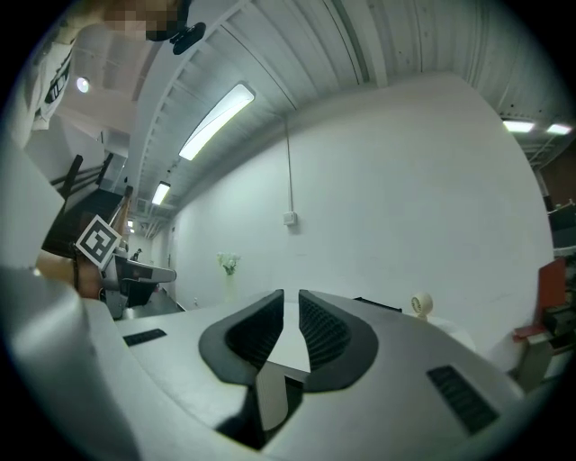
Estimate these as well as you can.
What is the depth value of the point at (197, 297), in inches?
The point at (197, 297) sits about 70 inches away.
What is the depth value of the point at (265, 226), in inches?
The point at (265, 226) sits about 45 inches away.
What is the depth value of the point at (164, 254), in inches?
The point at (164, 254) sits about 152 inches away.
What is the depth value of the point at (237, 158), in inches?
The point at (237, 158) sits about 68 inches away.
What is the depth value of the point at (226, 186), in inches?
The point at (226, 186) sits about 68 inches away.
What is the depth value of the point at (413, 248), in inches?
The point at (413, 248) sits about 22 inches away.
